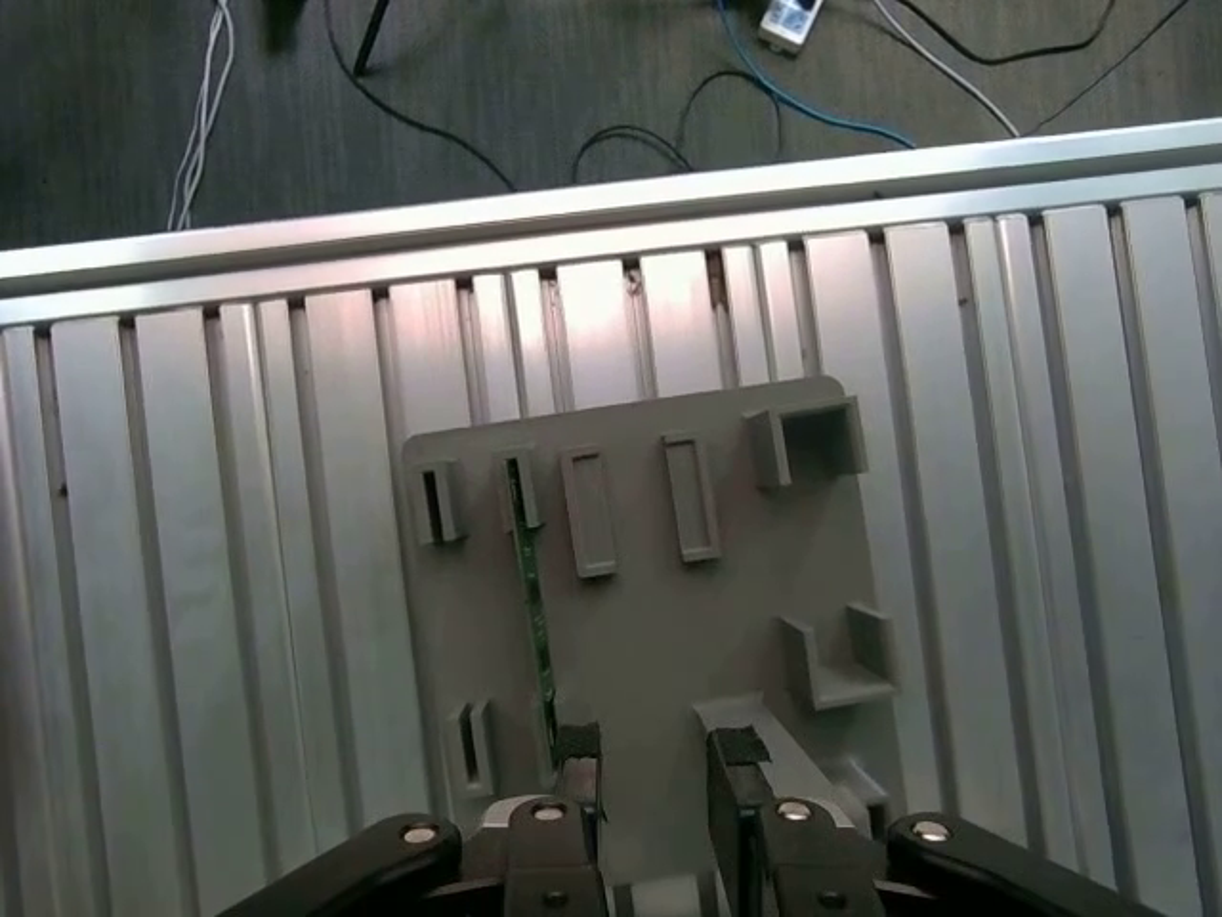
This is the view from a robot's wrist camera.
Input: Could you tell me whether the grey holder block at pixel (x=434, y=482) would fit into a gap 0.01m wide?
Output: No
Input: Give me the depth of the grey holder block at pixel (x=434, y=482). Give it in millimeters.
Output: About 329mm
